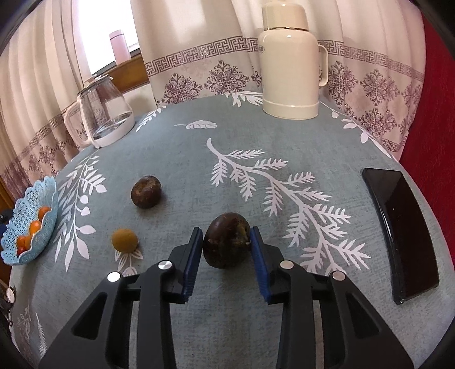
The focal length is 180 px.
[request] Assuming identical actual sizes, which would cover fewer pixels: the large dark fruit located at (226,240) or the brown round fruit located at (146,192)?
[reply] The brown round fruit
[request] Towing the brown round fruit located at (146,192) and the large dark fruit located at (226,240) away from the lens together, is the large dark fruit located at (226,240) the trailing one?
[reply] Yes
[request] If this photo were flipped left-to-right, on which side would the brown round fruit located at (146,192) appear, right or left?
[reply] Right
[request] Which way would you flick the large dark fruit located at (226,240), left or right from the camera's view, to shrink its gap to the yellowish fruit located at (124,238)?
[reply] Left
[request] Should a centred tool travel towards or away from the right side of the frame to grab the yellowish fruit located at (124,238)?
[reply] Away from
